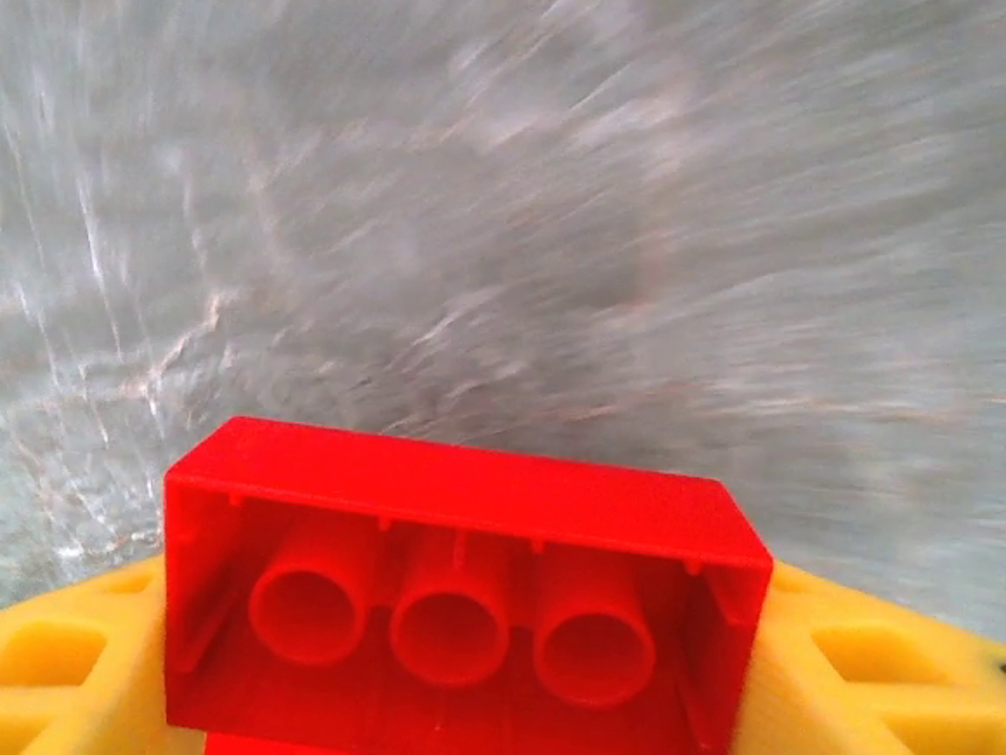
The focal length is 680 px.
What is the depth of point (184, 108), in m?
0.125
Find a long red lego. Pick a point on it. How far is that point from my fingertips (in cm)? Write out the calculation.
Where the fingertips would meet: pixel (460, 587), depth ≈ 9.3 cm
Long red lego: pixel (568, 611), depth ≈ 6.7 cm
Ahead = object depth - fingertip depth = 6.7 - 9.3 = -2.6 cm
Right of the fingertips ≈ 1.1 cm
Down from the fingertips ≈ -0.7 cm
Straight-line distance = √(ahead² + right² + down²) = √((-2.6)² + 1.1² + (-0.7)²) = 2.9 cm
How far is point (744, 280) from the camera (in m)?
0.115
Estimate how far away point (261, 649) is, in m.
0.078
